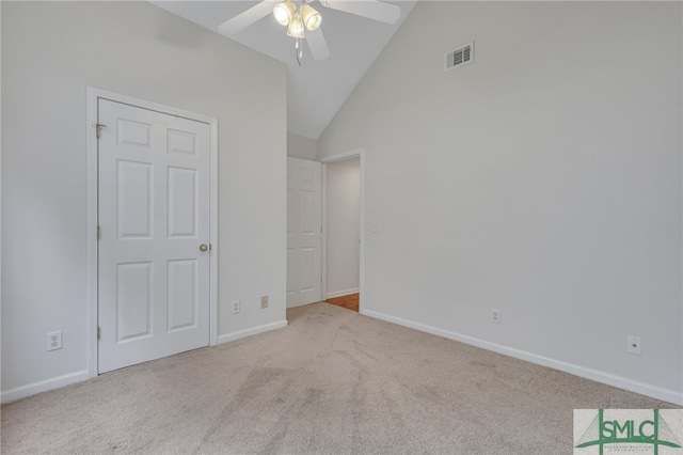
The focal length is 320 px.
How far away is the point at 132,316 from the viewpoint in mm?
2391

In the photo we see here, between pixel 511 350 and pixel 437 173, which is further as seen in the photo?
pixel 437 173

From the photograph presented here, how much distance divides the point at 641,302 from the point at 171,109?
367cm

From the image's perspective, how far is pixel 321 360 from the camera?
2.51m

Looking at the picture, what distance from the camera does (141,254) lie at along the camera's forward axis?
2428 millimetres

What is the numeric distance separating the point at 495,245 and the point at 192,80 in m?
2.95

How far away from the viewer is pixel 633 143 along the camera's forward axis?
6.79 feet

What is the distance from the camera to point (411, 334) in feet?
10.3

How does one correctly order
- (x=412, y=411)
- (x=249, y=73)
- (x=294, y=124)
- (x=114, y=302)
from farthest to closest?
(x=294, y=124)
(x=249, y=73)
(x=114, y=302)
(x=412, y=411)

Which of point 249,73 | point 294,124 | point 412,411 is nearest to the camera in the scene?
point 412,411

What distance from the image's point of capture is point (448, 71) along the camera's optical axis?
119 inches

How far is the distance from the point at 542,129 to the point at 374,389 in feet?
7.53

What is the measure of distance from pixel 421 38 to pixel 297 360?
10.8 ft

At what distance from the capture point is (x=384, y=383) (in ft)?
7.03

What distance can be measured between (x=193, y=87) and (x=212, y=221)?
45.5 inches

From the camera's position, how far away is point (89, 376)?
7.18 feet

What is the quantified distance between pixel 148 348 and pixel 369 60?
3.63m

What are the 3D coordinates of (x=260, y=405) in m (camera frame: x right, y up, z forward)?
(-0.48, -1.06, 1.89)

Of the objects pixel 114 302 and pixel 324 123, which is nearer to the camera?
pixel 114 302

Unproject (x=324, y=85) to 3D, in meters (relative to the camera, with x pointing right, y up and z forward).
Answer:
(-0.20, 1.67, 3.73)

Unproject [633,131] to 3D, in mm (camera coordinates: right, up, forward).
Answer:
(1914, 626, 2068)

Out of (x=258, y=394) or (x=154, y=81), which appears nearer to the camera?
(x=258, y=394)

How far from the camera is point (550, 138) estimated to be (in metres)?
2.41
